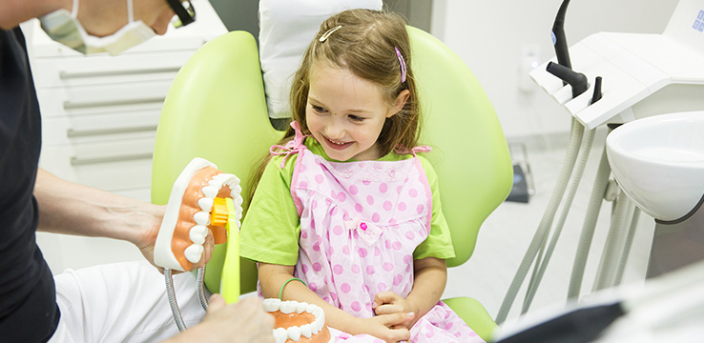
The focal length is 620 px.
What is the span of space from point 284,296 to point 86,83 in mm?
1142

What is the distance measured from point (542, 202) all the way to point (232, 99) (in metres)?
1.67

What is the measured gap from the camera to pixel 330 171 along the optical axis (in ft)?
3.84

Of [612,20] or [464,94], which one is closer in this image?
[464,94]

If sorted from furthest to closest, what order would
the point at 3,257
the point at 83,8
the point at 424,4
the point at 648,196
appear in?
the point at 424,4
the point at 648,196
the point at 3,257
the point at 83,8

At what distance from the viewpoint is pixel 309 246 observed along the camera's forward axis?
113 centimetres

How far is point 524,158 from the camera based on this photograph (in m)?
2.83

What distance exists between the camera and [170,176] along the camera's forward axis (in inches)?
44.2

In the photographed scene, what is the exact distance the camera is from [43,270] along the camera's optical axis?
886 millimetres

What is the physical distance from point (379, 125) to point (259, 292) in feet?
1.27

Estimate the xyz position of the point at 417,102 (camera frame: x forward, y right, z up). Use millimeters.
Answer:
(1203, 128, 135)

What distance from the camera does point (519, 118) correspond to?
2848mm

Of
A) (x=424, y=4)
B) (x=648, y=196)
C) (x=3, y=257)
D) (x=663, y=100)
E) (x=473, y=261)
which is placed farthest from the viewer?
(x=424, y=4)

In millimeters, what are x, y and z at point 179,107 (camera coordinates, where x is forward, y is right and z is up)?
(1162, -325, 121)

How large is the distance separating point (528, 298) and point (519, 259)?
60 centimetres

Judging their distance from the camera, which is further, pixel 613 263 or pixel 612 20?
pixel 612 20

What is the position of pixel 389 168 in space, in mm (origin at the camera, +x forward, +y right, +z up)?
(1193, 73, 6)

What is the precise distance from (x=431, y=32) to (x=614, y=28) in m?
0.87

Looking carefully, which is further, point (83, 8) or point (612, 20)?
point (612, 20)

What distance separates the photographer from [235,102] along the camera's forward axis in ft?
4.08

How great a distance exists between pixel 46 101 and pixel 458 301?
53.3 inches

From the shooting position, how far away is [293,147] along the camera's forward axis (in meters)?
1.18

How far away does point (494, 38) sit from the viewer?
104 inches
